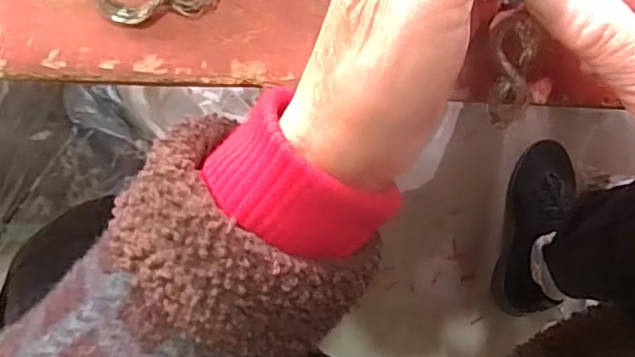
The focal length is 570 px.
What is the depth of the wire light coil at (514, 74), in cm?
23.9
